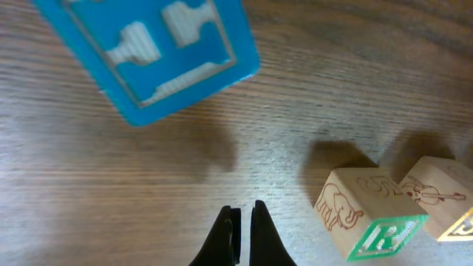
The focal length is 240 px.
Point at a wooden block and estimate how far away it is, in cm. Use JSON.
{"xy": [372, 217], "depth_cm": 9.2}
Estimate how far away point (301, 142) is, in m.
0.106
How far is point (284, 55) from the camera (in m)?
0.083
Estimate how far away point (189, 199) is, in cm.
11.0
